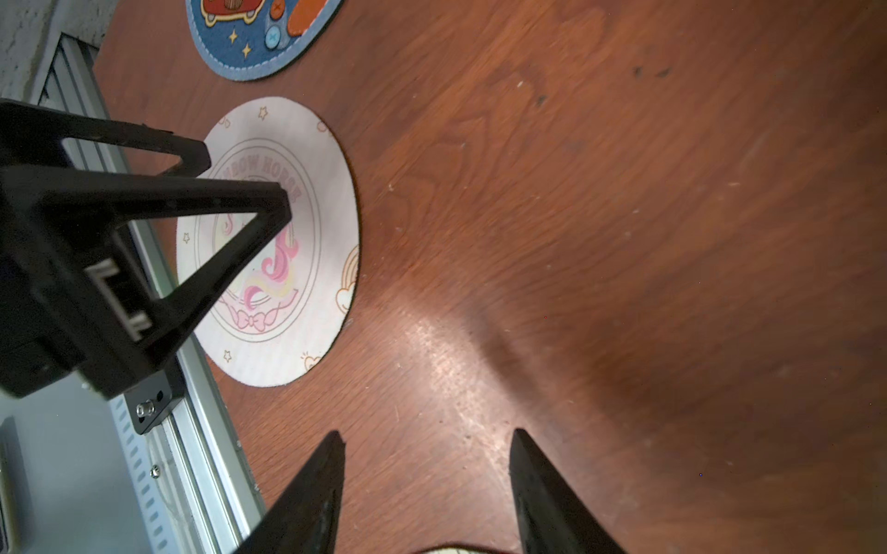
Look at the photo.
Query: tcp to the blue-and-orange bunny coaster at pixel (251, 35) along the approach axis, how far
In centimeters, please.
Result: 17.3cm
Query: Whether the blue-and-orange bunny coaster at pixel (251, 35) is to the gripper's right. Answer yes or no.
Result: No
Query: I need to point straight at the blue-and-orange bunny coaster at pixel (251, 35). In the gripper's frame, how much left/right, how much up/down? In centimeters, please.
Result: Left: 11.5cm and up: 12.5cm
